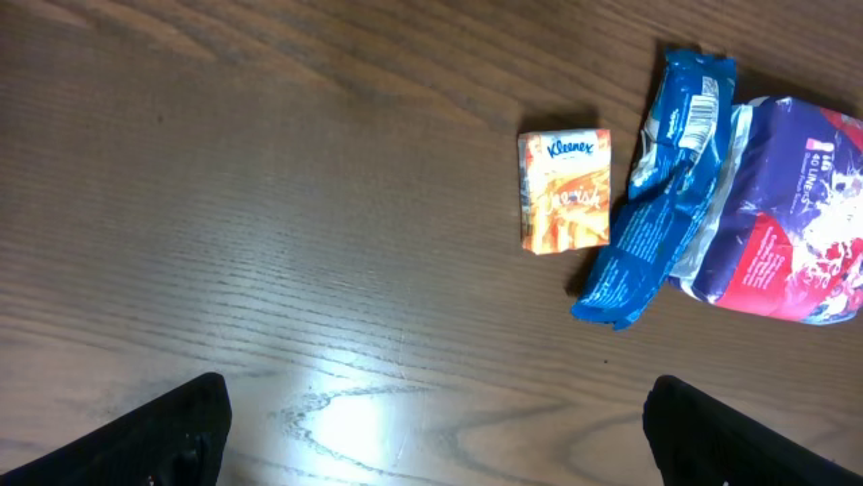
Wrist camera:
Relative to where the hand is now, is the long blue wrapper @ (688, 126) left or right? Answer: right
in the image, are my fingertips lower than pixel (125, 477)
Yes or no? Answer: no
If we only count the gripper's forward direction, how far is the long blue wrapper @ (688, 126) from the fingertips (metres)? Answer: 0.203 metres
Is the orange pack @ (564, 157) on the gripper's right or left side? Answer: right
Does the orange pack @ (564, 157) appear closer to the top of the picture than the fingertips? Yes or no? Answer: yes
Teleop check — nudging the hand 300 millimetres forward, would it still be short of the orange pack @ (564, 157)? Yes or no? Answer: no
